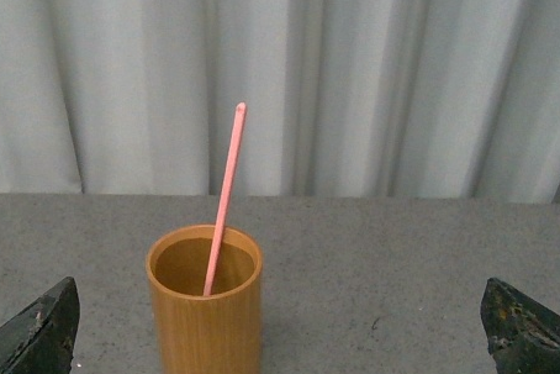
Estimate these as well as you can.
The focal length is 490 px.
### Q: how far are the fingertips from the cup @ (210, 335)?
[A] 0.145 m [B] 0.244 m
[B]

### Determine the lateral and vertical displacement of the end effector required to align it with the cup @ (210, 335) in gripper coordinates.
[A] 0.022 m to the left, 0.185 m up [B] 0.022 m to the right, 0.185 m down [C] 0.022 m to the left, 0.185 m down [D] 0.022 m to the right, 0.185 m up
[C]

